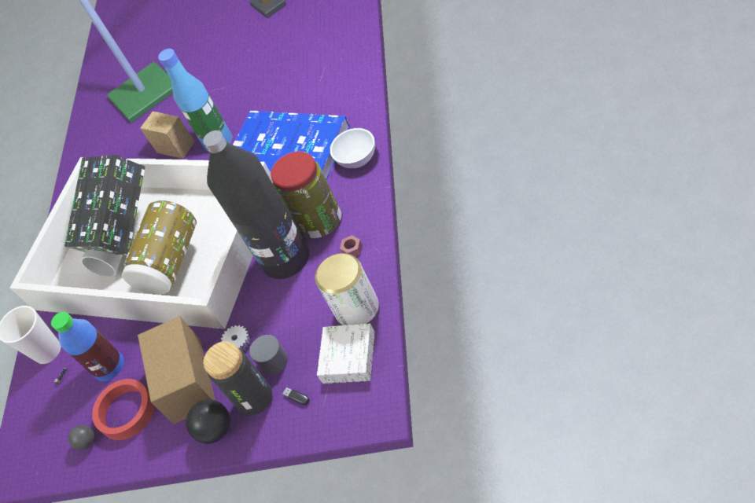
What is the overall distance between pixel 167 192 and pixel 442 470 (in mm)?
995

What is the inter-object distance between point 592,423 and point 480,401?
0.284 meters

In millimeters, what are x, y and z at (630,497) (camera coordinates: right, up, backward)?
(580, -565, -2068)

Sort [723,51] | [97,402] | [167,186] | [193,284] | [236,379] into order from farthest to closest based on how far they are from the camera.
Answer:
[723,51], [167,186], [193,284], [97,402], [236,379]

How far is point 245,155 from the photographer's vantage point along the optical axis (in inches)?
53.45

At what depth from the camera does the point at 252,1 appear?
1.991 meters

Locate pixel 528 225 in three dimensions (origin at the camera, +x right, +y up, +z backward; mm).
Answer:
(434, 75, -2584)

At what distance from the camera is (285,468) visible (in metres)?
2.342

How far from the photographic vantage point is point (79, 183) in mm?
1620

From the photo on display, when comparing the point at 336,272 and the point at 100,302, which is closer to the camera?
the point at 336,272

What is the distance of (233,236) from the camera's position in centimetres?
152.0

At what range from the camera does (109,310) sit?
1.561m

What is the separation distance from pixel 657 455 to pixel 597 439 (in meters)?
0.142

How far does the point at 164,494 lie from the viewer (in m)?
2.392

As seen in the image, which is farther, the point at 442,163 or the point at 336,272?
the point at 442,163

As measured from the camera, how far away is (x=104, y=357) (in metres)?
1.472

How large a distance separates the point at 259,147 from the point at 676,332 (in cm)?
120.1
